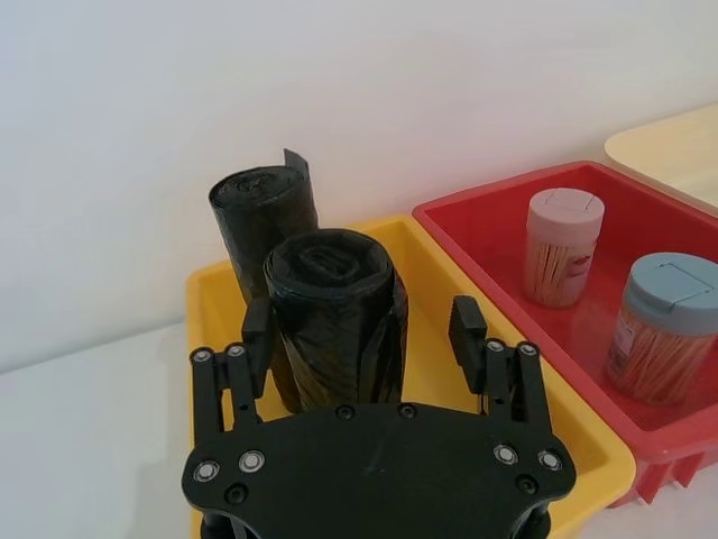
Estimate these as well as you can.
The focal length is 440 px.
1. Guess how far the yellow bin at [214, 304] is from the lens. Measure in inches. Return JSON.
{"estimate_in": 13.7}
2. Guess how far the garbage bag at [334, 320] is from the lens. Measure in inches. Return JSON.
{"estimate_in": 6.2}
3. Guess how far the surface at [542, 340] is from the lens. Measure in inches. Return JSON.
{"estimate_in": 9.6}
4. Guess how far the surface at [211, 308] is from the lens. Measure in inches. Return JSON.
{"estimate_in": 13.5}
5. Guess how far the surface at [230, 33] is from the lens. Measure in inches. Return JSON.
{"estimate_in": 12.0}
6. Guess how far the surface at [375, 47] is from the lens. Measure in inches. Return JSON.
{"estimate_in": 13.3}
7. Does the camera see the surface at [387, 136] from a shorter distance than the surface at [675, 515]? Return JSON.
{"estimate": false}
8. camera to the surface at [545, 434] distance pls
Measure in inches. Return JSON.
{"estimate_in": 4.3}
